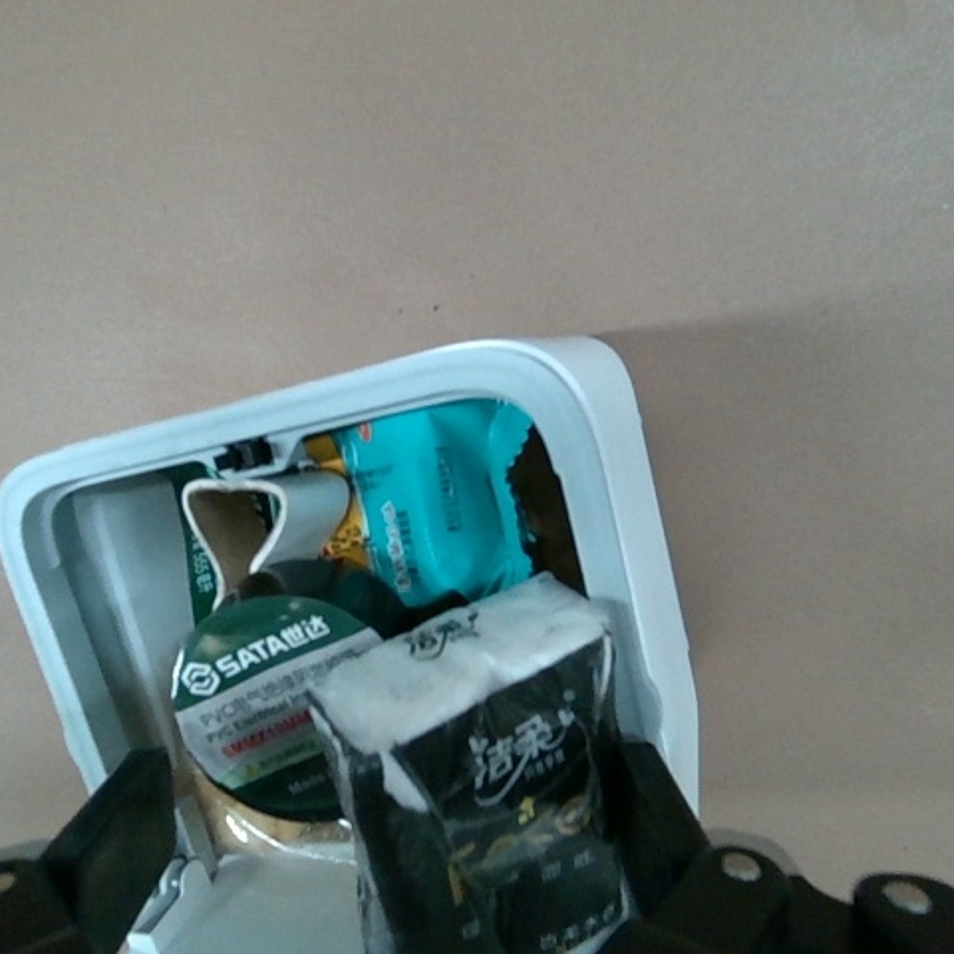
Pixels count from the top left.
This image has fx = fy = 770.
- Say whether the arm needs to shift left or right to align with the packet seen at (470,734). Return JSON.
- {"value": "right"}
